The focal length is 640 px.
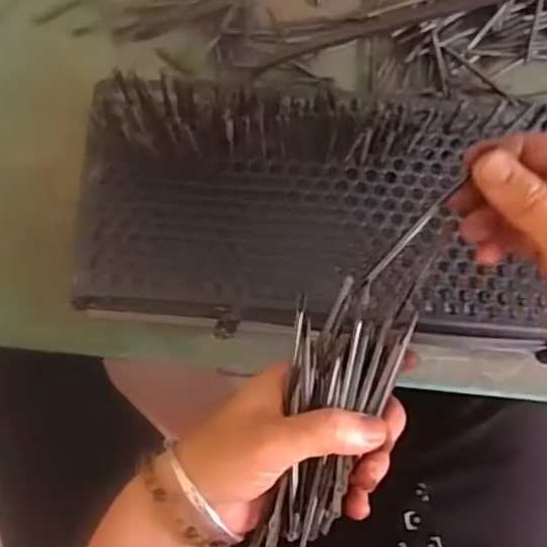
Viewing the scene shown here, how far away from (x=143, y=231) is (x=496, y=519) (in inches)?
13.34

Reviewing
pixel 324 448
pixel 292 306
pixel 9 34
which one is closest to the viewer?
pixel 324 448

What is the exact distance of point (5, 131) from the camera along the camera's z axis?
1.545 feet

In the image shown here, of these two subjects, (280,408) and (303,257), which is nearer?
(280,408)

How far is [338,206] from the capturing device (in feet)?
1.292

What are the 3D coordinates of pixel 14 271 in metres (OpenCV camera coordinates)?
(-0.182, -0.001, 0.445)

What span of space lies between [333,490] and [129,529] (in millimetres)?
101

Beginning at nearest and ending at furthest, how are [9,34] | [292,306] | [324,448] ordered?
[324,448] < [292,306] < [9,34]

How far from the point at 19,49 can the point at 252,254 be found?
258 mm

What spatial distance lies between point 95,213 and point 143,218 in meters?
0.028

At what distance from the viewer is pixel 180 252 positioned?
38.5 cm

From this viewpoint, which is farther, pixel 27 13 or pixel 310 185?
pixel 27 13

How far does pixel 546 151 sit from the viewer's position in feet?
0.980

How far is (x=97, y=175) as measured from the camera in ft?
1.268

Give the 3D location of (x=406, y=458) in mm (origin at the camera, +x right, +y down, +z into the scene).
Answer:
(105, 145, 501)

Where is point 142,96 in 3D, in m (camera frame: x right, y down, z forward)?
(-0.077, -0.103, 0.381)

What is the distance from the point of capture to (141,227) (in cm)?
38.5

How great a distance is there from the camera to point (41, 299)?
443 mm

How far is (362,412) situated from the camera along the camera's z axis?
31.0 centimetres

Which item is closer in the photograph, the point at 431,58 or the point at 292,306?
the point at 292,306

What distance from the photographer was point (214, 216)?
0.391 metres

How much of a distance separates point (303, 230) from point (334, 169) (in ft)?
0.145

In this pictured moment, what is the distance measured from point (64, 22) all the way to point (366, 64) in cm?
23.4
